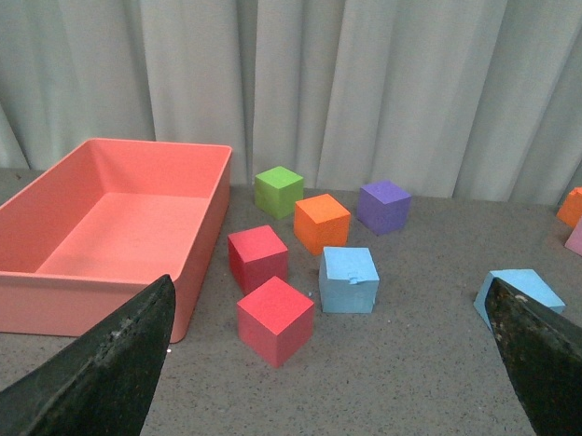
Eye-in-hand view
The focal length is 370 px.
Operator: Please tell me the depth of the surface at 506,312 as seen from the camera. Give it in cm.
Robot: Roughly 8.9 centimeters.
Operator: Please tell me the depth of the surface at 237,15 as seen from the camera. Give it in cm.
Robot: Roughly 57.5 centimeters.
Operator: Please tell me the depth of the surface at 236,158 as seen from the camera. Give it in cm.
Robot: Roughly 70.1 centimeters.
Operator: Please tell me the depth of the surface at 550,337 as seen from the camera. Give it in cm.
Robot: Roughly 7.6 centimeters.
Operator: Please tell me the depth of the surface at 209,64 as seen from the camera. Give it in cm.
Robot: Roughly 60.5 centimeters.
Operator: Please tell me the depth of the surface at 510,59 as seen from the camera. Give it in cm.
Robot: Roughly 59.8 centimeters.
